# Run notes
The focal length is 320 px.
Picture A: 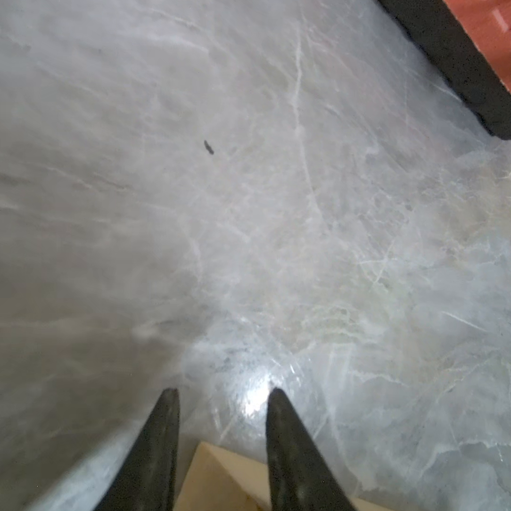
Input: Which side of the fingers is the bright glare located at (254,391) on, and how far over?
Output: Right 1.4cm
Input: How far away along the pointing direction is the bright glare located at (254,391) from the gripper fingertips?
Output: Around 2.6cm
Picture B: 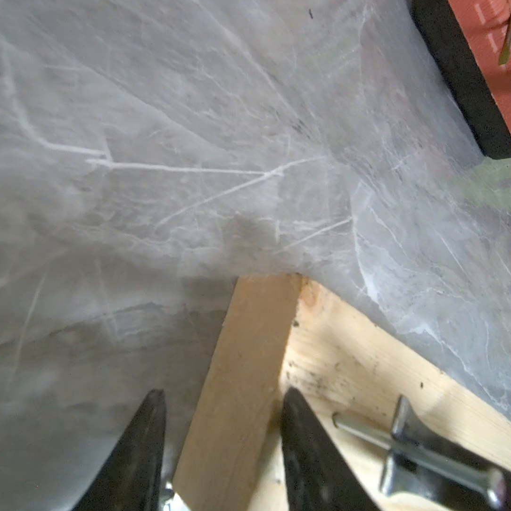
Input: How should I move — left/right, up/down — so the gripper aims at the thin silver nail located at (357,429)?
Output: Right 4.6cm, down 1.6cm
